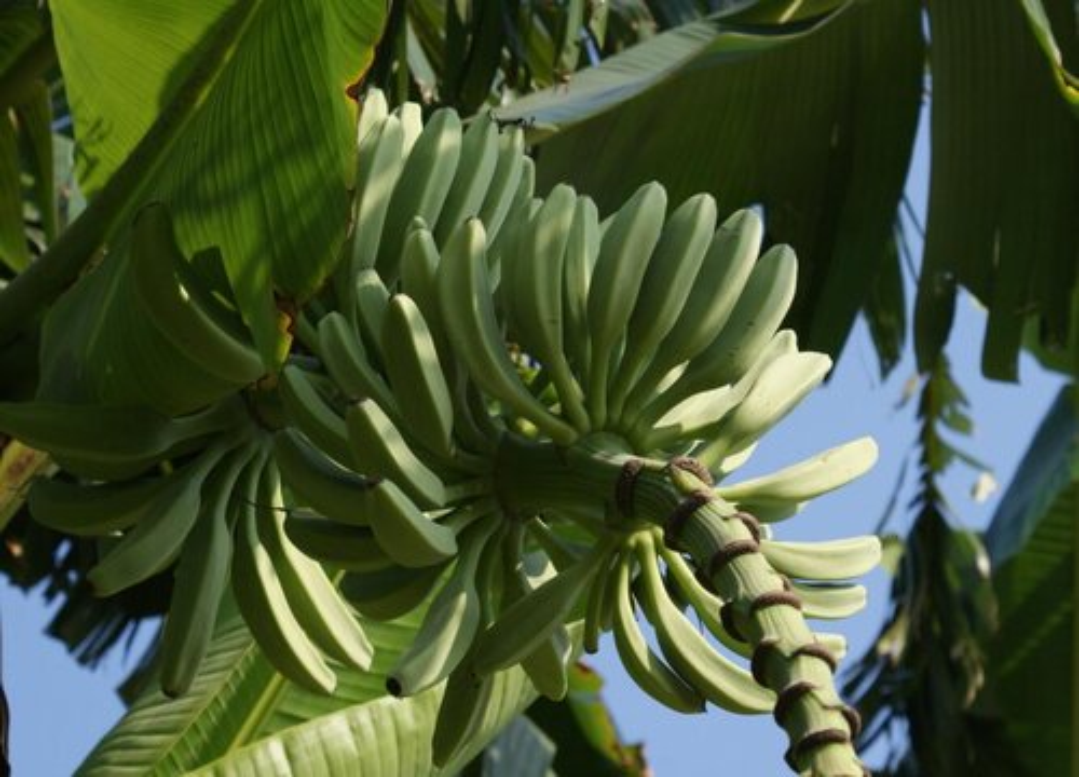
Seen from the camera, the unripe banana at (201,579) lies at a depth of 1.7 meters.
The range from the camera to the spot at (665,236) is 1.7 meters.
The estimated distance from the spot at (493,383) to the unripe banana at (201,579) is 0.2 meters.
The range from the camera to the spot at (430,428) is 1.7 meters.
The spot at (493,383) appears at a camera distance of 1.7 meters.
A straight line from the spot at (665,236) to the spot at (432,393) would be 0.2 meters long.
In this image, the depth of the spot at (432,393) is roughly 1.7 meters.
